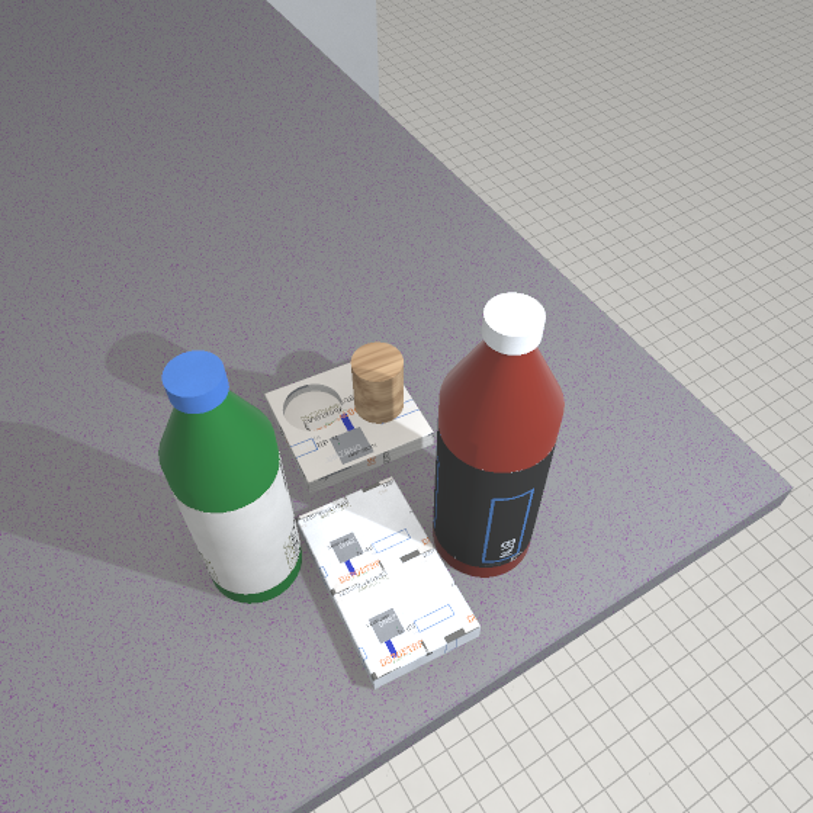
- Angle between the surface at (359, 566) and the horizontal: 0 deg
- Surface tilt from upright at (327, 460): 90 deg
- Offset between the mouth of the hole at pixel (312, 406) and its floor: 0.009m
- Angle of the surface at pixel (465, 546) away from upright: 0 deg
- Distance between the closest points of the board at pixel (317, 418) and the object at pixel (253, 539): 0.031m
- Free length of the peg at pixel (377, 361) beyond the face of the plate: 0.050m
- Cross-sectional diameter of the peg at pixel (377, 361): 0.038m
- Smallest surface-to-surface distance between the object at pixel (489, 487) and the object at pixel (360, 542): 0.005m
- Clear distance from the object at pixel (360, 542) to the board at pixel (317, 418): 0.022m
